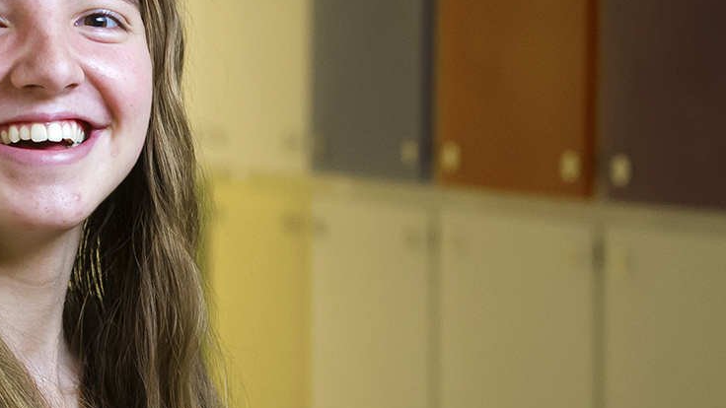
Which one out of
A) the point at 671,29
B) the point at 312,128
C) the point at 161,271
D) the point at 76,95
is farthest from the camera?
the point at 312,128

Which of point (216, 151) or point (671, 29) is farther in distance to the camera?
point (216, 151)

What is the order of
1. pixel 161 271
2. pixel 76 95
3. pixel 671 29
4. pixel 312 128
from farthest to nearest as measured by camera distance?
pixel 312 128, pixel 671 29, pixel 161 271, pixel 76 95

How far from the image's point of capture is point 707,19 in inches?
119

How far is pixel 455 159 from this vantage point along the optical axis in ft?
11.2

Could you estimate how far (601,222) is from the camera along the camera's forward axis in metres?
3.22

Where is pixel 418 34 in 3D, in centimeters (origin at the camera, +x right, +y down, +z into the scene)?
(14, -44, 348)

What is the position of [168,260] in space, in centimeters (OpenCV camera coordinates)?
(-22, 6, 149)

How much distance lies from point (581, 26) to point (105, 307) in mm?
1947

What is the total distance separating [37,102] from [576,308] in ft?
7.32

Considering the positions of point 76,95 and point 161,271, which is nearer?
point 76,95

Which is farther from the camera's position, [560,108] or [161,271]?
[560,108]

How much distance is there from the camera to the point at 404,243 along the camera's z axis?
3525mm

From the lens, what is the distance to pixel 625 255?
3170mm

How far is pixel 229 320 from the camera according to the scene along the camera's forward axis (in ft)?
12.9

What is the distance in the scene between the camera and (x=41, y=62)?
1.19 m

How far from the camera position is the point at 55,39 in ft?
3.96

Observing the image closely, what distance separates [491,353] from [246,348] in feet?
2.73

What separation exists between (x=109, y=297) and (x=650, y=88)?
6.16ft

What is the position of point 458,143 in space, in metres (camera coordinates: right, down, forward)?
(0.24, -0.15, 3.42)

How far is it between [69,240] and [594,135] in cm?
210

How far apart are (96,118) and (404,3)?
7.58 ft

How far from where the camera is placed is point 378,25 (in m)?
3.54
